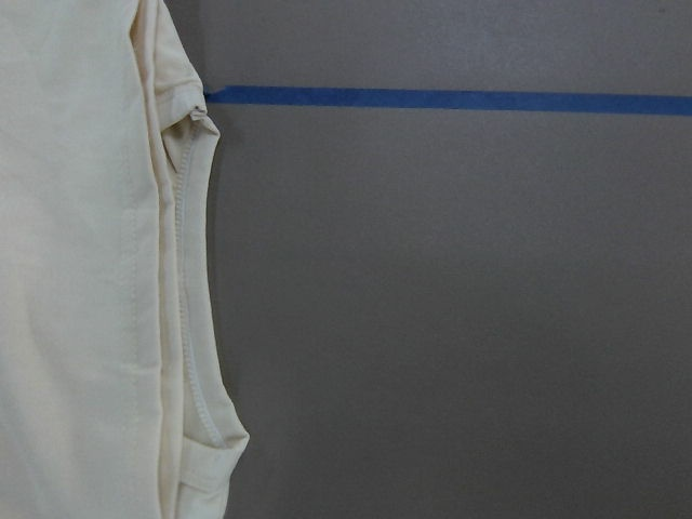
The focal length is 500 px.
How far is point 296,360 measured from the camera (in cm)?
24.0

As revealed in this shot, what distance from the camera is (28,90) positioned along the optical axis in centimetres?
27.0

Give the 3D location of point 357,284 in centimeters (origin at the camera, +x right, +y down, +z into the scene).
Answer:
(0.5, 1.3, 24.4)

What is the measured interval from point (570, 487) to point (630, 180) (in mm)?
147

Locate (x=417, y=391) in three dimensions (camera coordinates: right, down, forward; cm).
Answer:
(3.3, 6.3, 23.4)

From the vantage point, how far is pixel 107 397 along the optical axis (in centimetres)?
23.8

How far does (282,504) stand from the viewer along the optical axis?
230 mm

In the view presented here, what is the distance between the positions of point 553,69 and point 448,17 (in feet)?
0.199

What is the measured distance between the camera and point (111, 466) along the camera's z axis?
23.3 centimetres

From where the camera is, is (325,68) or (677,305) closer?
(677,305)

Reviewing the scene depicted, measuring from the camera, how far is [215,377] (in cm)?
23.9

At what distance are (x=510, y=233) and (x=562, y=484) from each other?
117mm

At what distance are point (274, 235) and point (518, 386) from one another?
0.137 meters

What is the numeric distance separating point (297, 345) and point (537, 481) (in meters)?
0.125

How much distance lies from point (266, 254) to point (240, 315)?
3.2 cm

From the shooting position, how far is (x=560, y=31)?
257 millimetres

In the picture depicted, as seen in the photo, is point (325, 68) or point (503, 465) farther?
point (325, 68)

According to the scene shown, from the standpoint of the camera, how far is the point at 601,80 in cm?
25.2

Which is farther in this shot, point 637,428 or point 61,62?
point 61,62

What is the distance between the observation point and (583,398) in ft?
0.752

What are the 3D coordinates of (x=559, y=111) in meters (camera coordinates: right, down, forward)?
(0.106, -0.073, 0.251)
